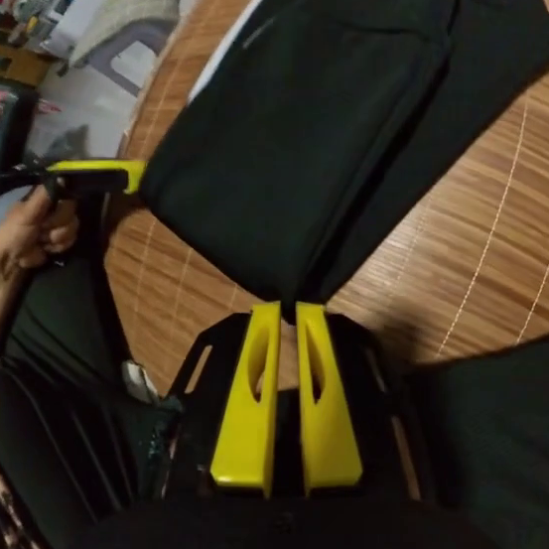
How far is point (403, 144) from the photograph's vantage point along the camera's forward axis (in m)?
0.227

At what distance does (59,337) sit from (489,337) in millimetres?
549

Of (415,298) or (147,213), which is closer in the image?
(415,298)

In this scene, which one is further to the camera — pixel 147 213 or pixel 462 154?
pixel 147 213

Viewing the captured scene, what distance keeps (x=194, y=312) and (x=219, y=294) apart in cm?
5.0

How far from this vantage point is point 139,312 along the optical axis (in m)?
0.397

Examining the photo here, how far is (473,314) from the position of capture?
209 millimetres

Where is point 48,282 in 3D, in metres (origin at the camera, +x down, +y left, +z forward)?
(-0.001, 0.349, 0.348)

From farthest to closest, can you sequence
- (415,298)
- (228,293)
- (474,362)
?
(228,293) > (415,298) > (474,362)

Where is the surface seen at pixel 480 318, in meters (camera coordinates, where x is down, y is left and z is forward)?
(0.033, -0.187, 0.206)

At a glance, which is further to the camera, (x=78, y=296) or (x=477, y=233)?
(x=78, y=296)

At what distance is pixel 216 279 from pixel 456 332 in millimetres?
263

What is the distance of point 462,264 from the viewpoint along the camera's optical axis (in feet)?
0.707

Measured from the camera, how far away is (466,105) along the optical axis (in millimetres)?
201

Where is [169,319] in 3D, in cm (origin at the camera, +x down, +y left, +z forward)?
(5.9, 14.7, 36.7)

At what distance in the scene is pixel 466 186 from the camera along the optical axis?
0.213 metres

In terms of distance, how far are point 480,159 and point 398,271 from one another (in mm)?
136

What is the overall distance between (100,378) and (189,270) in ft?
0.727

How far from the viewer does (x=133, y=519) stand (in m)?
0.038

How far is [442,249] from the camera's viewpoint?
22.4cm

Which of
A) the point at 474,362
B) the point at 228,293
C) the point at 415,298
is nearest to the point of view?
the point at 474,362

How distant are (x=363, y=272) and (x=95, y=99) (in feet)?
8.965

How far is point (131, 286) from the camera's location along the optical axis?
40.2cm
